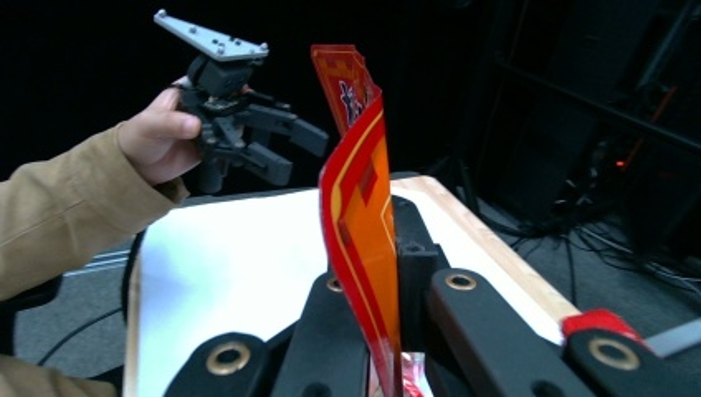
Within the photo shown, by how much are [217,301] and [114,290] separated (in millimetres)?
1024

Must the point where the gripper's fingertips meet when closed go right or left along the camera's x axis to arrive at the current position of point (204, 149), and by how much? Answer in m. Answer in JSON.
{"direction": "left", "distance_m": 0.128}

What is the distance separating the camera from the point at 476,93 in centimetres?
149.5

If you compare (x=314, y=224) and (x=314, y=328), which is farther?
(x=314, y=224)

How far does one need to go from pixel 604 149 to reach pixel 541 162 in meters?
0.380

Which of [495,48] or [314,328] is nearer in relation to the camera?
[314,328]

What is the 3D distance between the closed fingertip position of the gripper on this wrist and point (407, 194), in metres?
0.618

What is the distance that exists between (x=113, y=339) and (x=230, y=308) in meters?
0.907

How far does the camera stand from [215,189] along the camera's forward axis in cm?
39.1

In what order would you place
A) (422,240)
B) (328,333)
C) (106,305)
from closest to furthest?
(328,333) < (422,240) < (106,305)

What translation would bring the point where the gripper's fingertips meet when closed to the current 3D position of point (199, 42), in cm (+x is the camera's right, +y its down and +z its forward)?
(-13.5, -13.8, 18.7)

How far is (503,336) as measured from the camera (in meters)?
0.055

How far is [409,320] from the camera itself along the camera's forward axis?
0.080 meters

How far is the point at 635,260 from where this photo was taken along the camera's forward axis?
1.618m

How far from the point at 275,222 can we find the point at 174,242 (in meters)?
0.152

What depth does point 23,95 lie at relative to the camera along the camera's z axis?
921 millimetres

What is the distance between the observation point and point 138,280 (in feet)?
1.537

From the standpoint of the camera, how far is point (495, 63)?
1.407m

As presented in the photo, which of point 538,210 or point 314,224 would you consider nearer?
point 314,224

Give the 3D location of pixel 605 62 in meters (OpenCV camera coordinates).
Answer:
(0.929, -0.495, 1.293)

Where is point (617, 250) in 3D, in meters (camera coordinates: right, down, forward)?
(1.293, 0.252, 1.721)

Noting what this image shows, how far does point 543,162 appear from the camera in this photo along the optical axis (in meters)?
1.590

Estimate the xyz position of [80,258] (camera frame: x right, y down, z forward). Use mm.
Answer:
(-272, 61, 360)

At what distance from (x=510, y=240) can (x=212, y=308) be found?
1.583m

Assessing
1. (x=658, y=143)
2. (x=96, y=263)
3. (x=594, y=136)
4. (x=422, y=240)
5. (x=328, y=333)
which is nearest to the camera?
(x=328, y=333)

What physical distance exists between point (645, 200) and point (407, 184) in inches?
59.72

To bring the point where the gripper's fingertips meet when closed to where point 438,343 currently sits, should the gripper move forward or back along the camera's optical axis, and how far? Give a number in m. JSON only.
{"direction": "back", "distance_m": 0.039}
